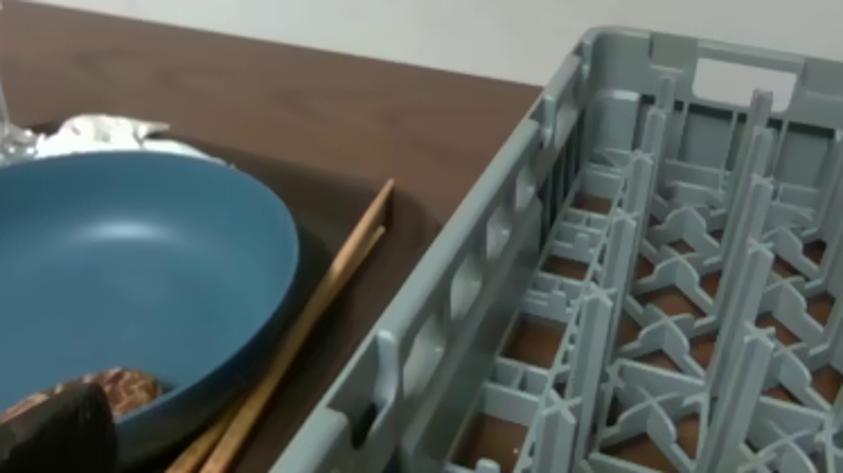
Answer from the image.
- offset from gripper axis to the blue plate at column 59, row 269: 22.2 cm left, 12.4 cm down
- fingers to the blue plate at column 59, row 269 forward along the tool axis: 24.1 cm
